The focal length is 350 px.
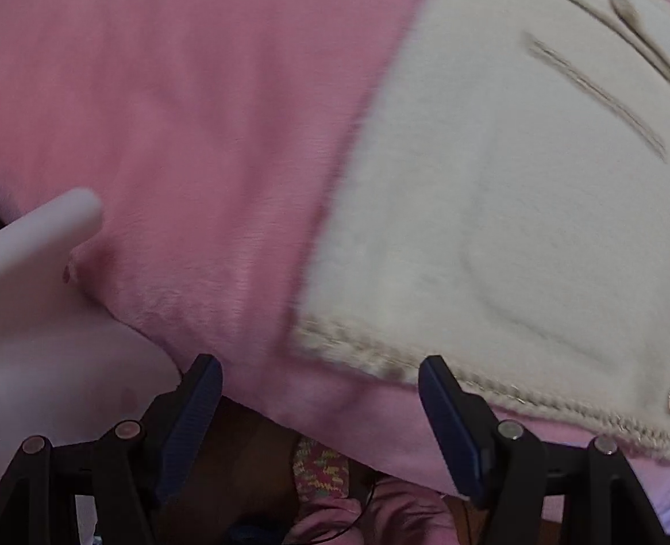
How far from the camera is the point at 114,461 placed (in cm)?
6.0

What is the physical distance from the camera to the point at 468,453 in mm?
75

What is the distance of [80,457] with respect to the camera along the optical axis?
0.206 ft

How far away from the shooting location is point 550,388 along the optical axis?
6.81 inches

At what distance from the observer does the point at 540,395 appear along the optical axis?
17.2 centimetres

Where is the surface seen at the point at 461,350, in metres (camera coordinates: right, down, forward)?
(0.069, 0.042, 0.180)

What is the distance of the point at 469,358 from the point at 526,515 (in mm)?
135

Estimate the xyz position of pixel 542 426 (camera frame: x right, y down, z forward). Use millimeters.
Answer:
(126, 93, 173)

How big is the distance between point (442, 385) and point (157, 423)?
0.081 meters

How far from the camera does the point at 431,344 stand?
0.183m

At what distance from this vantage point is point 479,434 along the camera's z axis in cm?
7.7

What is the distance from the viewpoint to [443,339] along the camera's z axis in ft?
0.598

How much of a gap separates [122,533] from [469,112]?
250 mm
